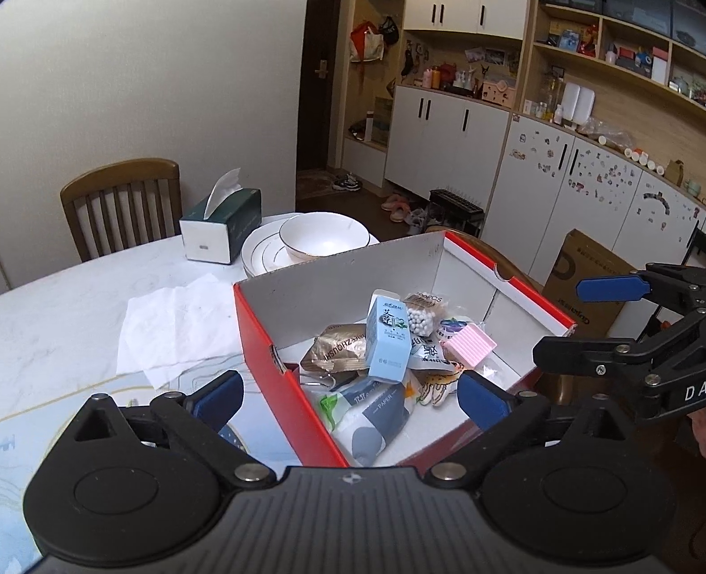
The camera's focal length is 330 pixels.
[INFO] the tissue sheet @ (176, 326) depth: 37.5 cm
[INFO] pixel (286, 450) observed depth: 27.5 cm
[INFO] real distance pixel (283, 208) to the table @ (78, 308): 108.0 cm
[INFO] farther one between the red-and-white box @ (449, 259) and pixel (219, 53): pixel (219, 53)
